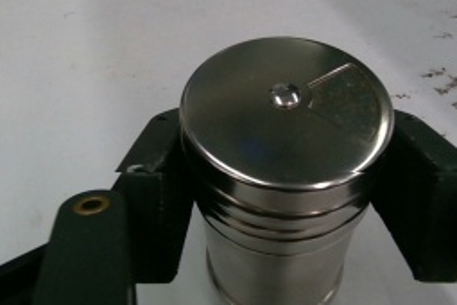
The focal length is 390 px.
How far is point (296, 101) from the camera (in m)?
0.078
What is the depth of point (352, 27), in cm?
23.0
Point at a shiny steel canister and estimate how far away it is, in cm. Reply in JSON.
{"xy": [285, 110], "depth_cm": 7.7}
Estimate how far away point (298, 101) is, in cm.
7.8
